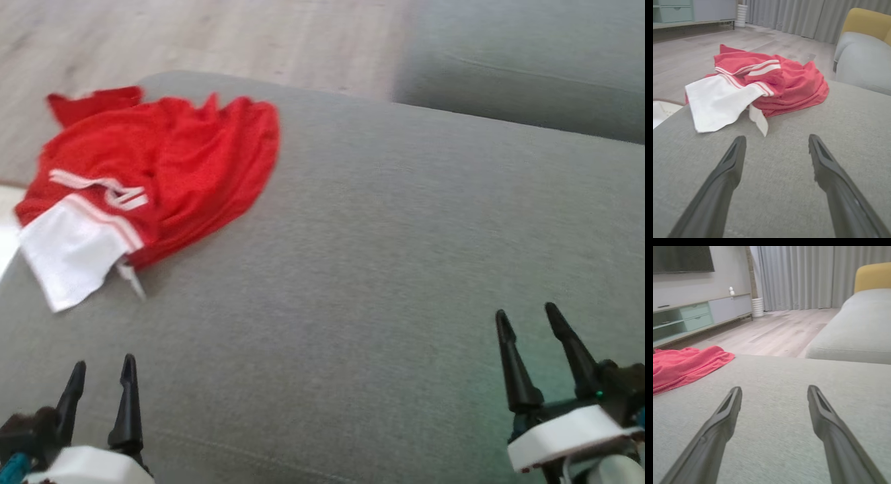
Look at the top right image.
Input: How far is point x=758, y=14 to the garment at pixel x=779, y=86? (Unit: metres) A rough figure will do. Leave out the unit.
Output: 4.0
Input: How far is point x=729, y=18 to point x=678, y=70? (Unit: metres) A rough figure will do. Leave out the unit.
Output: 1.8
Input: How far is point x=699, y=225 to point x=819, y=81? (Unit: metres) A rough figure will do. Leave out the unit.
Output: 0.4
